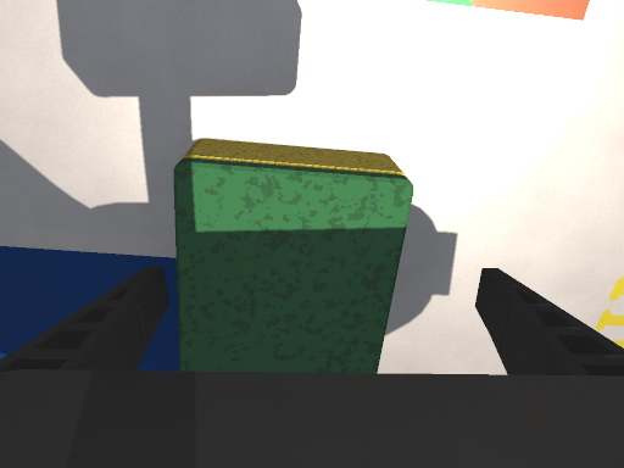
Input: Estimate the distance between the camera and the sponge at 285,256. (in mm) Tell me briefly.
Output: I'd say 129 mm.
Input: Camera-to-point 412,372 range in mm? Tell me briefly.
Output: Maybe 191 mm.
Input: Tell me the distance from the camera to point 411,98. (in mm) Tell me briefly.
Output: About 143 mm from the camera.
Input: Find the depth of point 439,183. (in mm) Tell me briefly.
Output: It's about 156 mm away.
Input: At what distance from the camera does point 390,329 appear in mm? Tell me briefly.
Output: Point 390,329 sits about 181 mm away.
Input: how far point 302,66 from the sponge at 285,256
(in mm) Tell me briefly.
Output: ~60 mm
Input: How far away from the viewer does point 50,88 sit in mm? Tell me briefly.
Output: I'd estimate 136 mm.
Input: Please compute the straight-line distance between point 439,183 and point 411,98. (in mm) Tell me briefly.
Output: Estimated: 32 mm.
